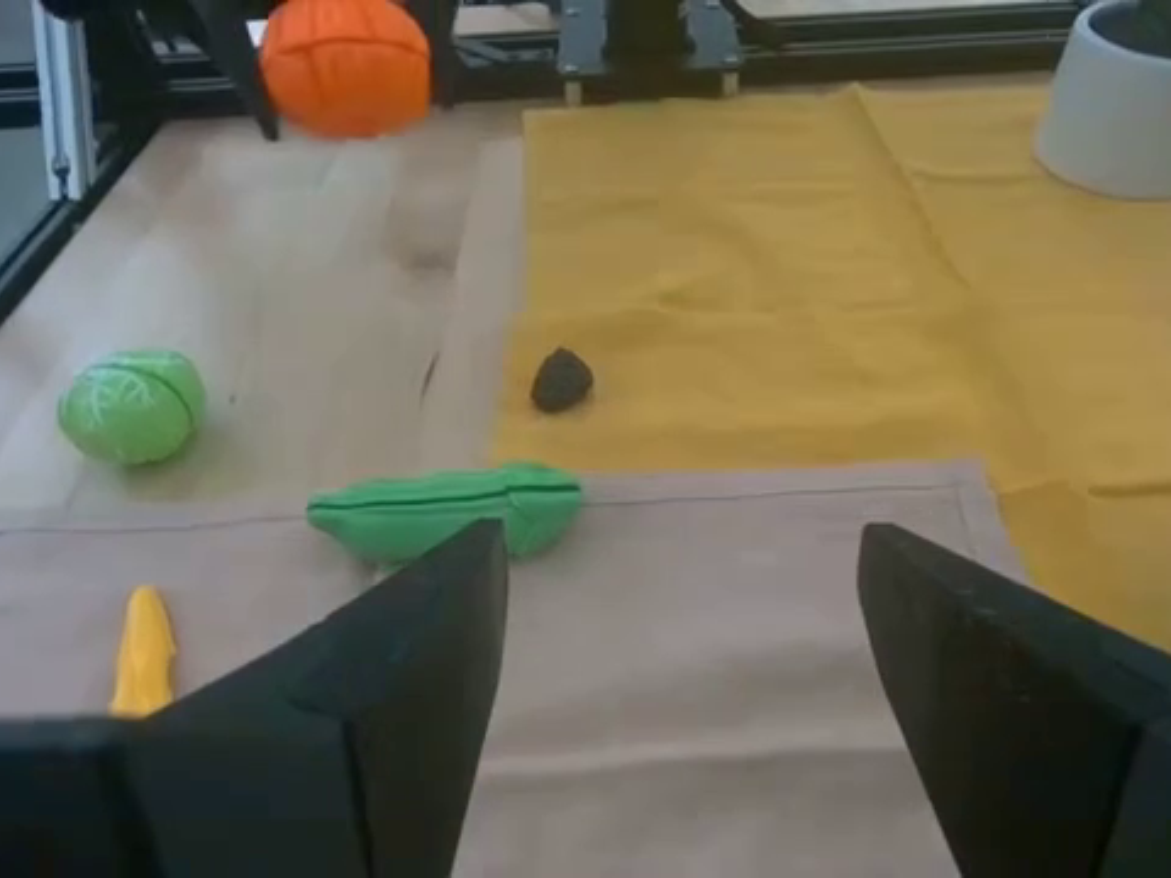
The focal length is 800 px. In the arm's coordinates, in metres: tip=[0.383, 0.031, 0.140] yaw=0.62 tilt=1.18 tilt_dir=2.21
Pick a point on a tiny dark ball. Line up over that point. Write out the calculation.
Tiny dark ball: at (564, 379)
Spot straight below the gripper: below the image
Gap right in the image ≈ -0.038 m
Gap up in the image ≈ 0.196 m
Image right, in the arm's axes = (cos(yaw), sin(yaw)) = (cos(0.62), sin(0.62)) = (0.814, 0.581)
Image up, in the arm's axes = (-sin(yaw), cos(yaw)) = (-0.581, 0.814)
Move = gap right × image right + gap up × image up = -0.038 × (0.814, 0.581) + 0.196 × (-0.581, 0.814) = (-0.145, 0.137) m
Goal = tip + move = (0.383, 0.031) + (-0.145, 0.137) = (0.238, 0.168) m
Distance to move = √((-0.145)² + 0.137²) = 0.199 m
Lined up to begin with (within 0.02 m)? 0.199 ≥ 0.02, so no
